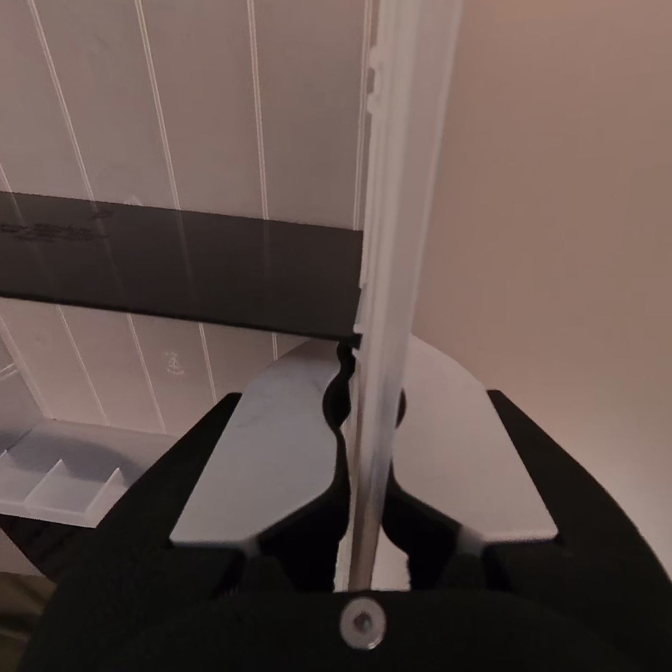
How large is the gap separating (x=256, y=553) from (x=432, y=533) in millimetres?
30

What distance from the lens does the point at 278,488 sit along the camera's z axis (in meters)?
0.072

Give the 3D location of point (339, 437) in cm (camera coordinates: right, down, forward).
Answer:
(0.1, 2.2, 8.3)

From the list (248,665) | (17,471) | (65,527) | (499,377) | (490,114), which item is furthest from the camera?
(65,527)

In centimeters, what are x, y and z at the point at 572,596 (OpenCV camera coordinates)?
(3.5, 3.8, 5.2)

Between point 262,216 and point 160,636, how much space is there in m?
0.135

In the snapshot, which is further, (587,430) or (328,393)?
(587,430)

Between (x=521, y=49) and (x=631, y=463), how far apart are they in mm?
195

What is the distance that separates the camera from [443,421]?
0.085m

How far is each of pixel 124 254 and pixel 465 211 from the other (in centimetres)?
11.3

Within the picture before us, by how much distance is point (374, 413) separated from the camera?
0.071 m

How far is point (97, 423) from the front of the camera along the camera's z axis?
240mm

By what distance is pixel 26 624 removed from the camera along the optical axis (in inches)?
16.25

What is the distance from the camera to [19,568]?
37.3 cm

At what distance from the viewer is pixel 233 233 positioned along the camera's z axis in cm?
13.9

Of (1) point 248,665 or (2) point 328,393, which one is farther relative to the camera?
(2) point 328,393

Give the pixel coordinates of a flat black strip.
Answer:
[132,260]

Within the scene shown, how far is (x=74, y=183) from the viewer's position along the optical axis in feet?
0.538
